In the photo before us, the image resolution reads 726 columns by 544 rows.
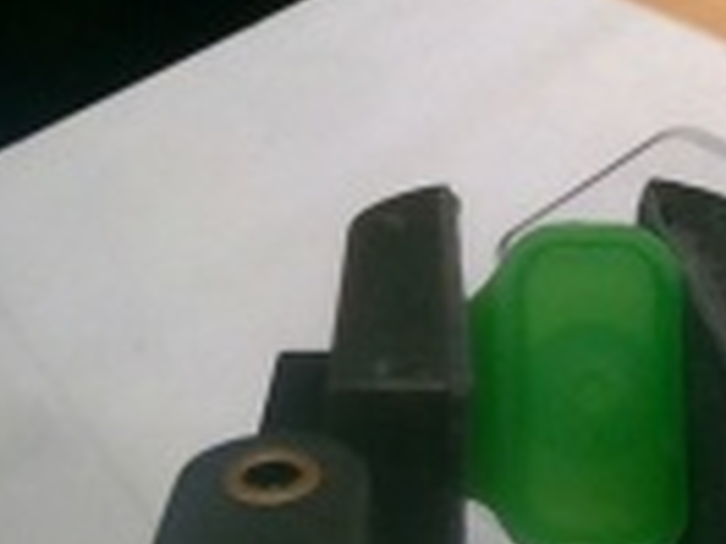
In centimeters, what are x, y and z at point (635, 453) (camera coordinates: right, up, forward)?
(2.0, -1.3, 8.7)

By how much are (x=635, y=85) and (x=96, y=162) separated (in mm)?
231

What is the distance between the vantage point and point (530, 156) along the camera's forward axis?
0.459 metres

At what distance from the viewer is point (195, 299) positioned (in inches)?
17.19

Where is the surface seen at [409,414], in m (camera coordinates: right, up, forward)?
(0.003, -0.009, 0.077)

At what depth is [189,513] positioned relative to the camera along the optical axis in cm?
6.9

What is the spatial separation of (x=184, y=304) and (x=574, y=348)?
1.169ft

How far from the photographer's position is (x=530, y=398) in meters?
0.089

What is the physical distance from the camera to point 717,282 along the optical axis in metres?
0.087

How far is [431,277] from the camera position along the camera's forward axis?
90 millimetres

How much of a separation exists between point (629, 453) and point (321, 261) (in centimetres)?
35.2

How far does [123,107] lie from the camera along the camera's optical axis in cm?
55.0

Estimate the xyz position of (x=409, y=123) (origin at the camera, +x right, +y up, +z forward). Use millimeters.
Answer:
(20, 62, 494)

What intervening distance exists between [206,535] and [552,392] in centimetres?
3.2

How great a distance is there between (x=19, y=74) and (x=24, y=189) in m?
0.508

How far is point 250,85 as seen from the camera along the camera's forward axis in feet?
1.779

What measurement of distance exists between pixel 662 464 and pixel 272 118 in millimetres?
442

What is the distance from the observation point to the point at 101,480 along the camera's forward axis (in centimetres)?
38.0
